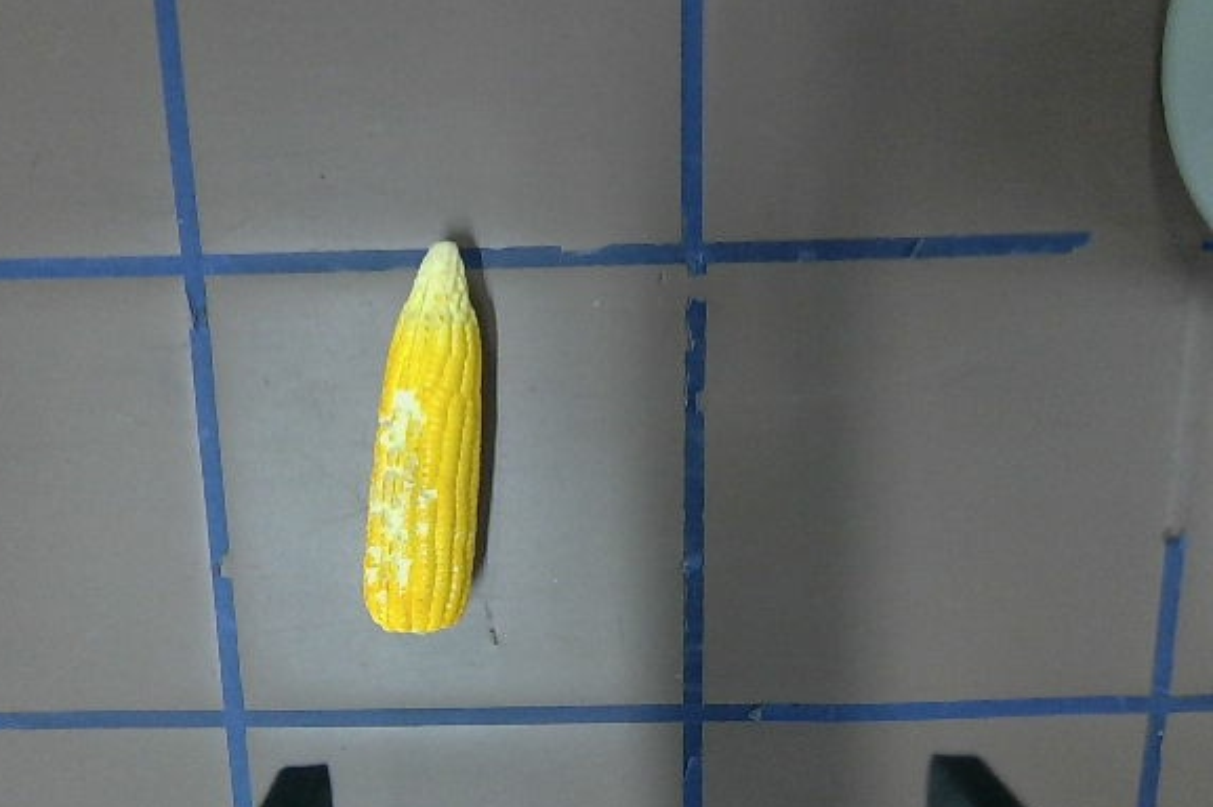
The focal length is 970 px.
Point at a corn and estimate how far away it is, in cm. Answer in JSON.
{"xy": [425, 452], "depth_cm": 39.1}
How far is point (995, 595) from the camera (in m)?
0.432
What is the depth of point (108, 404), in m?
0.422
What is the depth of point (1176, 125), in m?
0.379
